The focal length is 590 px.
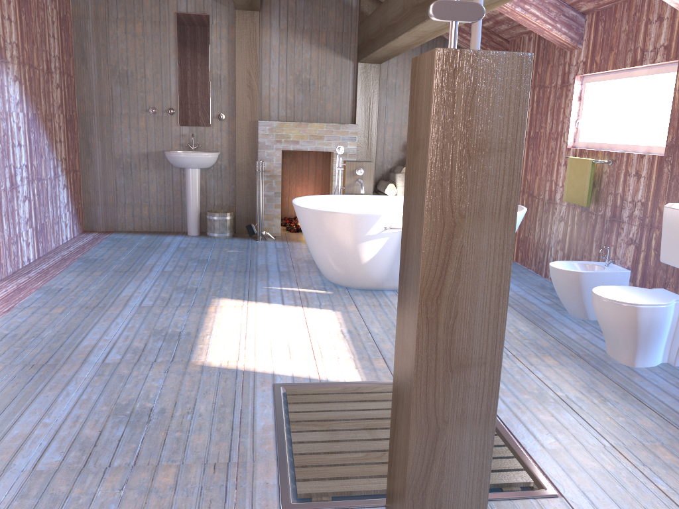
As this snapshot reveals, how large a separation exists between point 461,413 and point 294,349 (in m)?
1.83

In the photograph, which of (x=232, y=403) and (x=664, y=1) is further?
(x=664, y=1)

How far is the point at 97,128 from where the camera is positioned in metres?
6.51

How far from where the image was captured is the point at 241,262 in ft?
18.0

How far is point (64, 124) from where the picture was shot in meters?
6.05

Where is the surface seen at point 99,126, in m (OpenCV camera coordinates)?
(-2.66, -1.42, 6.51)

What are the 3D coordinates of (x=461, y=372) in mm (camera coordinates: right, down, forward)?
(345, 333, 1665)

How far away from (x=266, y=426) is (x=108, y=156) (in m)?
5.01

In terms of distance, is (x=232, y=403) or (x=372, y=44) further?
(x=372, y=44)

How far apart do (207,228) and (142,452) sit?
447cm

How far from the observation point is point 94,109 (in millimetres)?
6468

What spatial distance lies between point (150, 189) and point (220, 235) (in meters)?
1.01

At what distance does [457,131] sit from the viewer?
1.52 meters

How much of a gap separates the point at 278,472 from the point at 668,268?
9.28 feet

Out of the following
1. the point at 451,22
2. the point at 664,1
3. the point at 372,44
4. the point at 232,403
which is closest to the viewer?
the point at 451,22

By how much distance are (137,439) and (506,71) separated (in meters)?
1.96

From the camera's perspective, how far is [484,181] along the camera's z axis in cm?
155

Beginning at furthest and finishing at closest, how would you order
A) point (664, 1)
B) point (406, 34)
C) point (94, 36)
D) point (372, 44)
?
point (94, 36) > point (372, 44) > point (406, 34) > point (664, 1)

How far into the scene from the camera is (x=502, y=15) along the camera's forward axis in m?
5.55

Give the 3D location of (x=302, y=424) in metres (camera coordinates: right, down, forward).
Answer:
(-0.16, 0.74, 2.54)

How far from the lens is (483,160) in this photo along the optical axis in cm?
154

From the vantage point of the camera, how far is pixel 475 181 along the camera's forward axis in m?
1.55

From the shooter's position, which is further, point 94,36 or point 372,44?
point 94,36
